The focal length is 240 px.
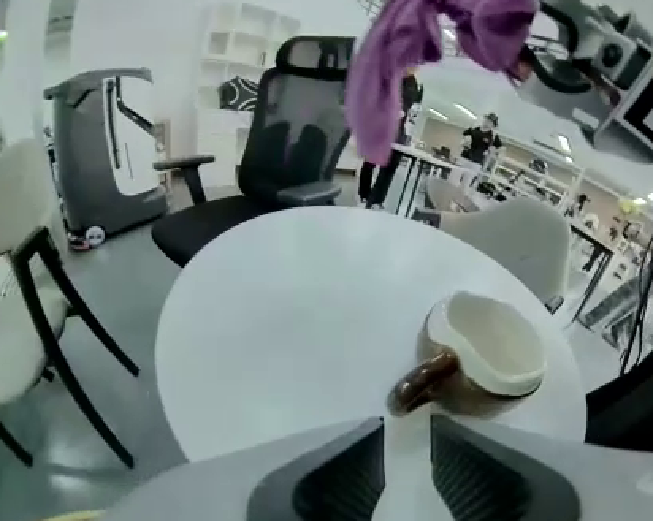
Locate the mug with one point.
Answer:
[488, 353]

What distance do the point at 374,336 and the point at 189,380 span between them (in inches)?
5.99

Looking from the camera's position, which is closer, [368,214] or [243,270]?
[243,270]

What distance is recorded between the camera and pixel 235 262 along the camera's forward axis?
0.785 feet

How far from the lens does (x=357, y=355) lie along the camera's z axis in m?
0.189

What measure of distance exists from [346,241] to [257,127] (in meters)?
0.854

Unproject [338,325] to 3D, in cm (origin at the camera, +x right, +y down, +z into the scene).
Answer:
(0.9, 5.7, 20.8)

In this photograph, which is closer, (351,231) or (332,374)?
(332,374)

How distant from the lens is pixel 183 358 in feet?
0.547

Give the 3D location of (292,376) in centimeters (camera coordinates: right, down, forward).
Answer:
(-2.9, 8.5, 17.1)

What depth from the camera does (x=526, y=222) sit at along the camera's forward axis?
0.525 meters

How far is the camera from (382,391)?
6.59 inches

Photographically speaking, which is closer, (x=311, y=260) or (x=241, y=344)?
(x=241, y=344)

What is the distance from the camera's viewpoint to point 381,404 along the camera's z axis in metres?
0.160

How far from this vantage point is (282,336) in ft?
0.634

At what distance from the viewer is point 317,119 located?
81.2cm

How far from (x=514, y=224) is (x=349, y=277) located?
60.5 cm

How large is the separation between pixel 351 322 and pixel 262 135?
0.929 m
